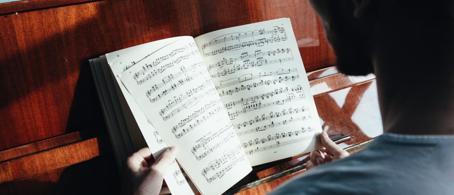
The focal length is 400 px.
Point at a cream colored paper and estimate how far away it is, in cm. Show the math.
Pixel: (263, 88)
Opposite edges: (236, 26), (292, 156)
Apparent size = √((292 − 236)² + (156 − 26)²) = 142 px
Real size ≈ 28.4 cm
Distance from the camera = focal length × real size / apparent size = 400 × 28.4 / 142 = 80.0 cm
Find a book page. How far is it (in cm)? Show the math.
Pixel: (138, 115)
Opposite edges: (122, 49), (175, 194)
Apparent size = √((175 − 122)² + (194 − 49)²) = 154 px
Real size ≈ 28.1 cm
Distance from the camera = focal length × real size / apparent size = 400 × 28.1 / 154 = 73.0 cm
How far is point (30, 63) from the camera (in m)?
0.72
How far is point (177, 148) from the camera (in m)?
0.73
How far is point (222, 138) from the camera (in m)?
0.76
